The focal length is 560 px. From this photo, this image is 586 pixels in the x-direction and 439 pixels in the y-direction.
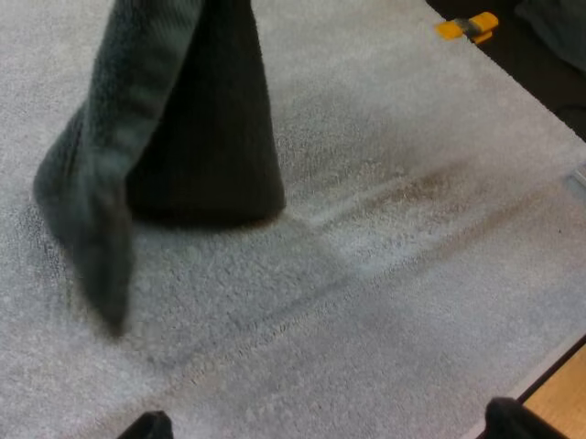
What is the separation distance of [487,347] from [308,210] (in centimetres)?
19.5

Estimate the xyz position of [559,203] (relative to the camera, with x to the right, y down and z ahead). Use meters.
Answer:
(0.272, -0.027, 0.597)

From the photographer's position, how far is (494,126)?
0.652m

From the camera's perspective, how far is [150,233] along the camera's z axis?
0.445 metres

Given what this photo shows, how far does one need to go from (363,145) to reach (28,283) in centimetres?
34.2

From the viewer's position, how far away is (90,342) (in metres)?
0.386

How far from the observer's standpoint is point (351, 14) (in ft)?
2.454

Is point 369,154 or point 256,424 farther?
point 369,154

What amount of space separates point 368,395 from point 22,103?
1.236 feet

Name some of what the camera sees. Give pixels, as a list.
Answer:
- towel [183,137]

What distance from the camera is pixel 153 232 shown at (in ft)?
1.465

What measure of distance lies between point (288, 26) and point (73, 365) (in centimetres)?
47.5

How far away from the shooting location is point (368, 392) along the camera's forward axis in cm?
42.9

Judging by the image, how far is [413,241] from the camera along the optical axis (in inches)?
20.14

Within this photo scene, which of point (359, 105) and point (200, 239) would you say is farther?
point (359, 105)

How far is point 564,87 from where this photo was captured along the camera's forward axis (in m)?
0.960

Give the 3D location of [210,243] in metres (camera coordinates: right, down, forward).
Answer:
(-0.076, 0.012, 0.455)

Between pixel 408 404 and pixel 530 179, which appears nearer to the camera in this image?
pixel 408 404
